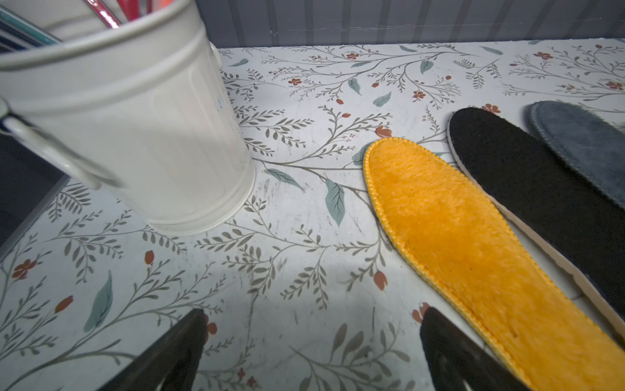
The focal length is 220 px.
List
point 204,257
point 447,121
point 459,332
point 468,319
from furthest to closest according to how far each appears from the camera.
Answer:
point 447,121 > point 204,257 > point 468,319 > point 459,332

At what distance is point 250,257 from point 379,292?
0.085 metres

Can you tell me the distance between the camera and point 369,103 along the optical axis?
237 mm

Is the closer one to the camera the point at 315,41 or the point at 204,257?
the point at 204,257

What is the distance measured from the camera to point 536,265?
0.444ft

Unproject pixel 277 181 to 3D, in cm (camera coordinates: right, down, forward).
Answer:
(-2.9, -1.0, 18.3)

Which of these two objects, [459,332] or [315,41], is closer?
[459,332]

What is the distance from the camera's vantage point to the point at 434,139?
20.4 cm

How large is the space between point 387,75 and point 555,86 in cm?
18.0

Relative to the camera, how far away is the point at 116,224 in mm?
166

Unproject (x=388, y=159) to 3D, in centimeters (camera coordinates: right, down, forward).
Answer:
(6.3, -2.7, 18.1)

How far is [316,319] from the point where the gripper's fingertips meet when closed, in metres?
0.035

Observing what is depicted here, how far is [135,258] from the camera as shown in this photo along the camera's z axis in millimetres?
150

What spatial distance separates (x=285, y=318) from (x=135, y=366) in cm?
7.5

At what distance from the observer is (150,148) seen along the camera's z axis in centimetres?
10.6

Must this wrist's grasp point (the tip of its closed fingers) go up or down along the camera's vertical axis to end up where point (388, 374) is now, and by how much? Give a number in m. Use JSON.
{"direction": "down", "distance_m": 0.035}

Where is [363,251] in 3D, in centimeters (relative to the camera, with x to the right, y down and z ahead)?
(3.5, 3.6, 14.8)

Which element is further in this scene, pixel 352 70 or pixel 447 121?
pixel 352 70

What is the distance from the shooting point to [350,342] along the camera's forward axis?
4.71 inches

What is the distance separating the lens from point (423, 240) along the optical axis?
0.469 feet

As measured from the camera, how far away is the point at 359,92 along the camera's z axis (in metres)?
0.249

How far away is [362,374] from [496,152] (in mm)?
194

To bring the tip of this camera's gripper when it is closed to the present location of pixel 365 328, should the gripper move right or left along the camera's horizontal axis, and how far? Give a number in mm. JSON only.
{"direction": "right", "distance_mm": 30}

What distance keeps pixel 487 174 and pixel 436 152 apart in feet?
0.136

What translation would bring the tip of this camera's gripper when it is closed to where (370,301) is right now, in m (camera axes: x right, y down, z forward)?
(0.034, 0.009, 0.036)

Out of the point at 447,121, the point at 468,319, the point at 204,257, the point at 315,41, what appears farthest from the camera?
the point at 315,41

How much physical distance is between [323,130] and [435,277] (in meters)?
0.149
